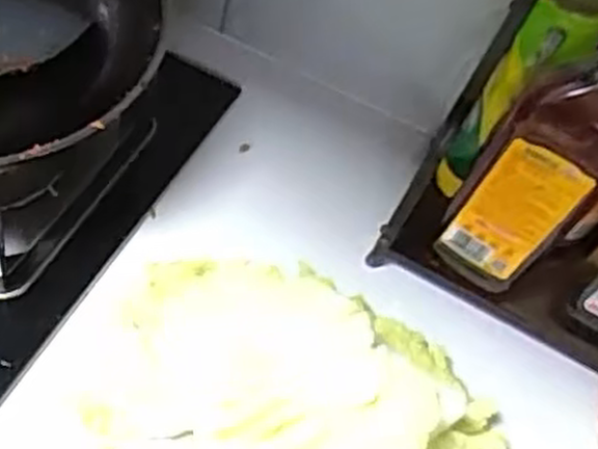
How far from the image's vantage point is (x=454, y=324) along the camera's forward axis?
70.1 cm

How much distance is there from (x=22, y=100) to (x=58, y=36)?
0.071 m

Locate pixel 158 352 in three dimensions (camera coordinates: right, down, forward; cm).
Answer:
(-10.2, 9.3, 58.9)

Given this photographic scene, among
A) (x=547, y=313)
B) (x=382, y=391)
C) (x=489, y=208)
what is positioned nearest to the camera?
(x=382, y=391)

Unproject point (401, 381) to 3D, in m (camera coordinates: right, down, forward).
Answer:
(0.060, 0.099, 0.557)

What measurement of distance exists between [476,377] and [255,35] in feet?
1.158

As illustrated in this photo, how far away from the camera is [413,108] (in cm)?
77.7

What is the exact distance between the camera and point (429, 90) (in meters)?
0.772

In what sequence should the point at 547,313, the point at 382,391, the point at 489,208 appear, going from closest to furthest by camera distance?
the point at 382,391
the point at 489,208
the point at 547,313

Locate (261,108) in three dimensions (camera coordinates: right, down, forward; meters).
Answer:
(-0.037, -0.108, 0.769)

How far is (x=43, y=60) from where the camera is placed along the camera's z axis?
61.2 cm

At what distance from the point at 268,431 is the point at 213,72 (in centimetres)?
37.2

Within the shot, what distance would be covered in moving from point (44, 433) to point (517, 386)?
14.27 inches

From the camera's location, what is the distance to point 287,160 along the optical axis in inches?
29.72

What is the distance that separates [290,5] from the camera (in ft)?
2.520

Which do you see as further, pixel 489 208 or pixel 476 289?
pixel 476 289

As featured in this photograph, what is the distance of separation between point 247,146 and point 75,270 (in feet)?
0.688

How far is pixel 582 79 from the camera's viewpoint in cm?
54.0

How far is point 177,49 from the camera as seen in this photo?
77.4 centimetres

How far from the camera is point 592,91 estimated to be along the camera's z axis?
562mm

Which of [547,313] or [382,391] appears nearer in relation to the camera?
[382,391]

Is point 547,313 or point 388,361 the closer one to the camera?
point 388,361

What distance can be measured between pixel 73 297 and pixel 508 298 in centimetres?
33.7
